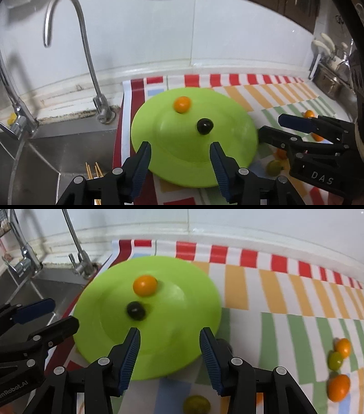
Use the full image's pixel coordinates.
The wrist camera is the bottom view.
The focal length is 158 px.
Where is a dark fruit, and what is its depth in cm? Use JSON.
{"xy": [136, 310], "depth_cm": 21.0}
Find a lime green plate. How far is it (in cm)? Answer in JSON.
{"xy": [188, 297], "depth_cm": 23.2}
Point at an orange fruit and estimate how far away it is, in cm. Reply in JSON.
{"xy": [145, 285], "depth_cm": 23.5}
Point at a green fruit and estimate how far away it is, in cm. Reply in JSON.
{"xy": [196, 407], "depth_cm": 11.4}
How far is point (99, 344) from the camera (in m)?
0.182
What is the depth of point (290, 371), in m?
0.137
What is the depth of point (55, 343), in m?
0.099
